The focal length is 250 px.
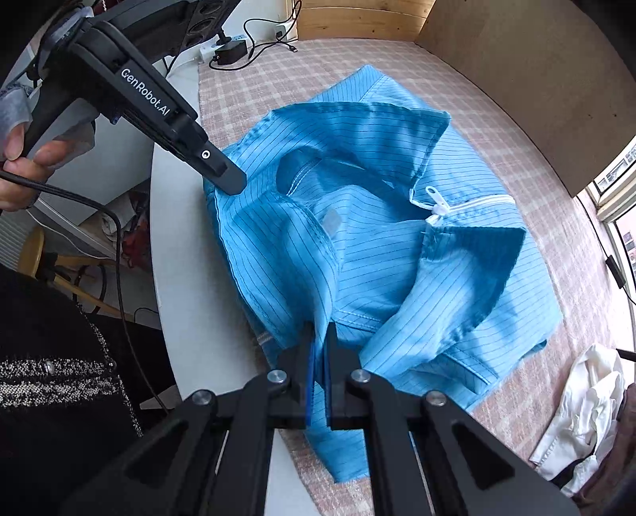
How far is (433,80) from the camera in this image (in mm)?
298

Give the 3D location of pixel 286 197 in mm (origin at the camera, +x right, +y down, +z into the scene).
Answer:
(-19, -43, 146)

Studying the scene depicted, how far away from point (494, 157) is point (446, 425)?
0.328 meters

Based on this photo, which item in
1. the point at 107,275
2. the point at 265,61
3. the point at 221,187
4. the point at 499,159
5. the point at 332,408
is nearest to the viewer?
the point at 332,408

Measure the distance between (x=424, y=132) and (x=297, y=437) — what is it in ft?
0.745

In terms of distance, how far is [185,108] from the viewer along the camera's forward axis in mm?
65

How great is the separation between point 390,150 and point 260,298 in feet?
0.421

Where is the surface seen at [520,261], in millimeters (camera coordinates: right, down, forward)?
(148, -4, 134)

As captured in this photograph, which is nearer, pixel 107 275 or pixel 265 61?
pixel 265 61

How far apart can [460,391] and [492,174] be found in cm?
18.1

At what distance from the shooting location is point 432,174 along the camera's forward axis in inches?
6.44

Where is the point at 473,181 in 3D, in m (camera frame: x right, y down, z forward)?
(0.126, -0.069, 0.161)

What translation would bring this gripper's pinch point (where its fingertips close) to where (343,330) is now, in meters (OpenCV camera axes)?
(0.014, 0.000, 0.010)

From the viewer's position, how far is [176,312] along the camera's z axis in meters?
0.172

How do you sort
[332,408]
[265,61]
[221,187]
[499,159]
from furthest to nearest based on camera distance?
[265,61]
[499,159]
[221,187]
[332,408]

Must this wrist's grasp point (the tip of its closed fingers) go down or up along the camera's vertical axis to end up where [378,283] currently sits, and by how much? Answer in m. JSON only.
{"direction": "up", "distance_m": 0.027}

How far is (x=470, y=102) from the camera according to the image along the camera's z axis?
0.281m

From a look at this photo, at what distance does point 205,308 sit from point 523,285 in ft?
0.773

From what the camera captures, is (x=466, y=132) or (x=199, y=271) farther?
(x=466, y=132)

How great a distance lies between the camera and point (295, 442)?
0.140 metres

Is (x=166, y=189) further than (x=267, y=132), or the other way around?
(x=166, y=189)

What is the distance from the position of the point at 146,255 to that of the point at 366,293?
838 mm

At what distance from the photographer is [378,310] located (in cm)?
14.0

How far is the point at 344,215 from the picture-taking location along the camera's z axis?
0.155 meters

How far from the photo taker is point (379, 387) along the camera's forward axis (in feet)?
0.210

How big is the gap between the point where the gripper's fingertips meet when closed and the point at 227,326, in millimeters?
79

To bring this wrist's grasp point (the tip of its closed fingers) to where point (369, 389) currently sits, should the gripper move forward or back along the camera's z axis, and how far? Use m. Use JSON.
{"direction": "back", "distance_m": 0.066}
